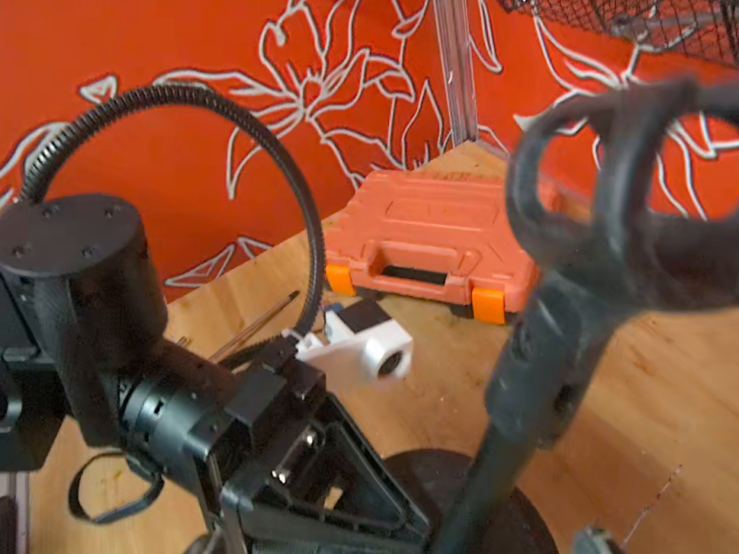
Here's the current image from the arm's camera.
Question: Report the point-to-point distance between the point at (417, 49) and the point at (470, 360). (in centimetres)
Answer: about 48.4 cm

Question: If I'm looking through this camera, how far away is the point at (470, 360), in centimetres?
Answer: about 53.8 cm

Question: What's the depth of the point at (152, 213) in this frame, in centimetres?
Answer: about 71.8 cm

Question: The point at (417, 49) is it farther from camera than the point at (581, 65)? True or false?
Answer: true

Question: Guess how far the point at (6, 431) is from the lens. (in centimetres)
Answer: about 24.9 cm

Question: What's the spatial distance between the point at (429, 491) and the point at (147, 430), in centimetres?
Answer: about 13.9 cm

Question: Tell me the distance between the camera and the point at (429, 491). (in centimetres)
Answer: about 25.3 cm

